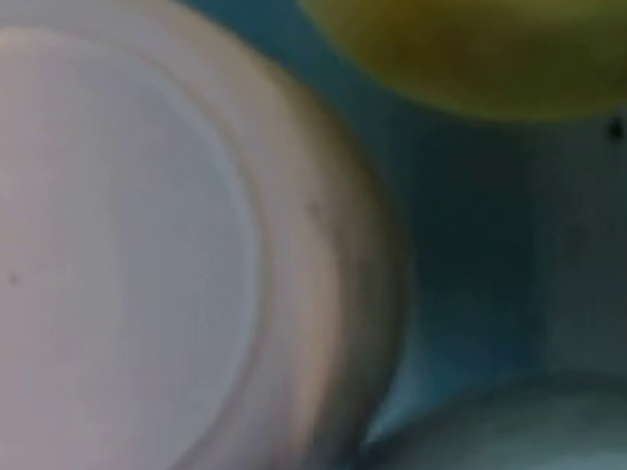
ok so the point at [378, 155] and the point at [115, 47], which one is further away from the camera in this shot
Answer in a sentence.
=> Between the point at [378, 155] and the point at [115, 47], the object deeper in the scene is the point at [378, 155].
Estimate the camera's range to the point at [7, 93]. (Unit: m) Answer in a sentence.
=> Seen from the camera, the point at [7, 93] lies at a depth of 0.121 meters.
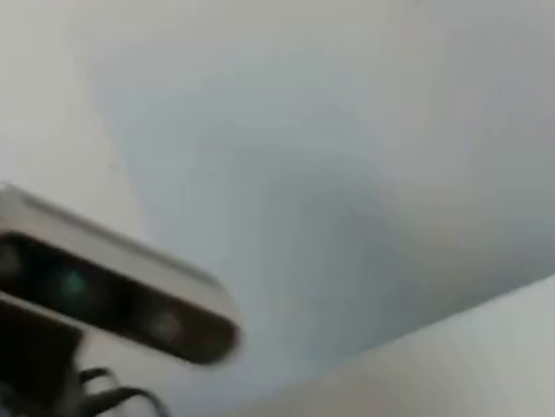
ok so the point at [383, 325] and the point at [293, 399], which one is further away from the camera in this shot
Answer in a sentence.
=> Between the point at [383, 325] and the point at [293, 399], the object deeper in the scene is the point at [383, 325].
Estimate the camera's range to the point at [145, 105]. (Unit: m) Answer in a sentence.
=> Seen from the camera, the point at [145, 105] lies at a depth of 1.167 meters.
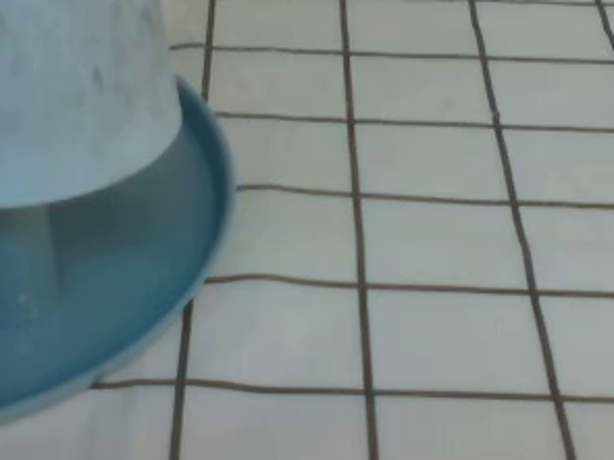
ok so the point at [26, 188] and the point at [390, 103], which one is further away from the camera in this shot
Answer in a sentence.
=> Between the point at [26, 188] and the point at [390, 103], the object deeper in the scene is the point at [390, 103].
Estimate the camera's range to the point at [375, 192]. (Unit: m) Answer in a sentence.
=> Seen from the camera, the point at [375, 192] lies at a depth of 0.387 meters.
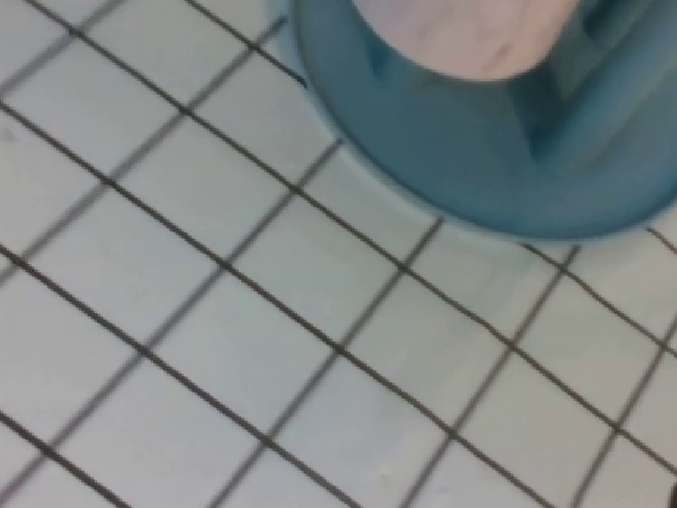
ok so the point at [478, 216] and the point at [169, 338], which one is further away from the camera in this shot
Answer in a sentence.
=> Between the point at [478, 216] and the point at [169, 338], the object deeper in the scene is the point at [478, 216].
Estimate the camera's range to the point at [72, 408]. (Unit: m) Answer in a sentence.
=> Seen from the camera, the point at [72, 408] lies at a depth of 0.267 meters.
